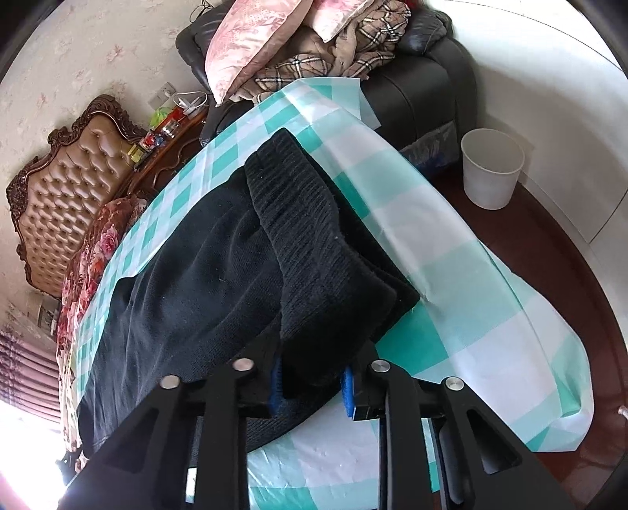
Question: So how far away from us is the spot at pixel (140, 157) in this picture?
Answer: I'd estimate 100.1 centimeters.

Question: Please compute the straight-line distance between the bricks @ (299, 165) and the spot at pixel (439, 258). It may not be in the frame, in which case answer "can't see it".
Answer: can't see it

Question: i need the depth for the checked cloth @ (463, 275)
It may not be in the frame, in which case answer "can't see it".
Answer: 12.8 centimeters, roughly.

